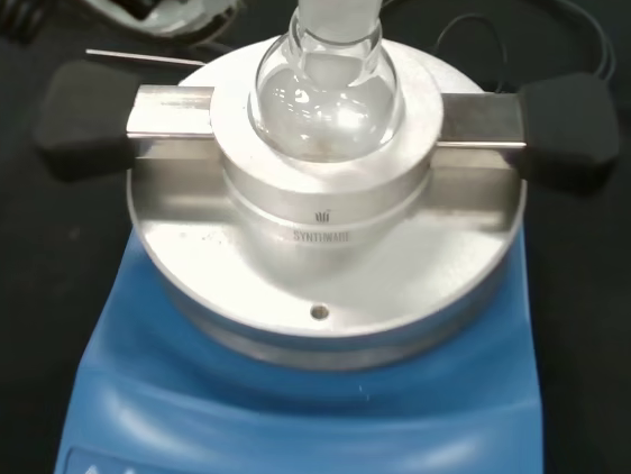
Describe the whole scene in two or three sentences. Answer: A clear round-bottomed glass flask sits in a silver metal block with a black grip on each side. The block rests on top of a blue piece of lab equipment on a dark surface. A thin metal rod, a dark cable and part of a whitish object are visible in the background.
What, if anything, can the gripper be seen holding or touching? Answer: Nothing; no gripper is in view
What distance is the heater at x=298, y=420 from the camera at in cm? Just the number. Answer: 24.5
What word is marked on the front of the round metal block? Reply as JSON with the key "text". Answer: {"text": "SYNTHWARE"}
